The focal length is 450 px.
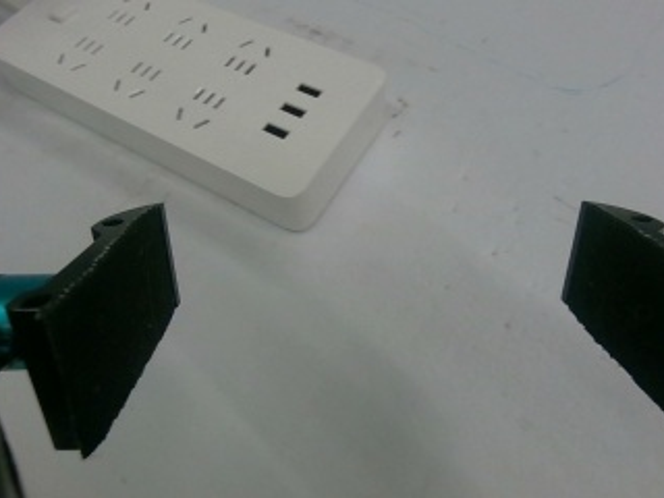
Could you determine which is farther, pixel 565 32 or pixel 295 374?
pixel 565 32

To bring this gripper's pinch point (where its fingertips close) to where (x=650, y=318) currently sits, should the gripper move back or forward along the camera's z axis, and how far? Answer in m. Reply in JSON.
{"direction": "back", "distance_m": 0.035}

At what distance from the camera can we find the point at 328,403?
17.5cm

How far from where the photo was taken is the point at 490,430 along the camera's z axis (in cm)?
16.7

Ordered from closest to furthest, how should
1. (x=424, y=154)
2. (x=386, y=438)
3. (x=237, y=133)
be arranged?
1. (x=386, y=438)
2. (x=237, y=133)
3. (x=424, y=154)

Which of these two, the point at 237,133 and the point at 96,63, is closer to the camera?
the point at 237,133

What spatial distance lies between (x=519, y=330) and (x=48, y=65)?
0.871ft

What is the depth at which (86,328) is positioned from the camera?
70 millimetres

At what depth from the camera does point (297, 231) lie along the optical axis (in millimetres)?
212

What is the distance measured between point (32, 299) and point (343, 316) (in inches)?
5.39

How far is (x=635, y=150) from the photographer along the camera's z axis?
21.9cm

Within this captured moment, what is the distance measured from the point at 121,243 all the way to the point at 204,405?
0.116 m

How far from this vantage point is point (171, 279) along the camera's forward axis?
10.3 centimetres

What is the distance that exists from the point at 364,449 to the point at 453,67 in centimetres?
20.5

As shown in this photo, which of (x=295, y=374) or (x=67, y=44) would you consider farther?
(x=67, y=44)

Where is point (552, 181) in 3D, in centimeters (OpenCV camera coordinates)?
(10.6, -3.2, 21.4)

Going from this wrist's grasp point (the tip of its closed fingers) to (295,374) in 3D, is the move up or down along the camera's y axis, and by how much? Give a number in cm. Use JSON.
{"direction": "down", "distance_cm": 4.4}

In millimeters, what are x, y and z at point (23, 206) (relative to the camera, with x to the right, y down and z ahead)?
(-159, -22, 231)

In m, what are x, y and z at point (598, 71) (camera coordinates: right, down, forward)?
(0.146, -0.097, 0.244)

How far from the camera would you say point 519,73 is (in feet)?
0.814

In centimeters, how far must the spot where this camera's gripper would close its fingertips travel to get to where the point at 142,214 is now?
5.4

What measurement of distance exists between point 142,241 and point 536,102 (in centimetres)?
22.1

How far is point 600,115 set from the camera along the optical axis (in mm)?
231

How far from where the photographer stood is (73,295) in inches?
2.66

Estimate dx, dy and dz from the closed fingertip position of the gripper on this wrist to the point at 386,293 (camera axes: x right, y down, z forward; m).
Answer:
(0.015, 0.013, 0.082)

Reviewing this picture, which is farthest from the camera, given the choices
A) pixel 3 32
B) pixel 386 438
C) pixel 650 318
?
pixel 3 32

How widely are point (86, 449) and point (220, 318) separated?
127 millimetres
